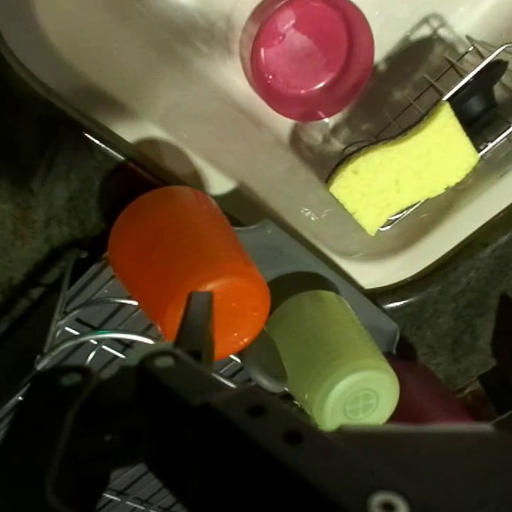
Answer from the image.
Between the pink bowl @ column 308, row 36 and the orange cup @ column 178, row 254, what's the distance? About 35 cm.
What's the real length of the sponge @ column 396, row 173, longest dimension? About 11 cm.
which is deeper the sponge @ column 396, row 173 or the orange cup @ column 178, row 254 The sponge.
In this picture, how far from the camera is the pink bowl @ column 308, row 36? About 52 cm.
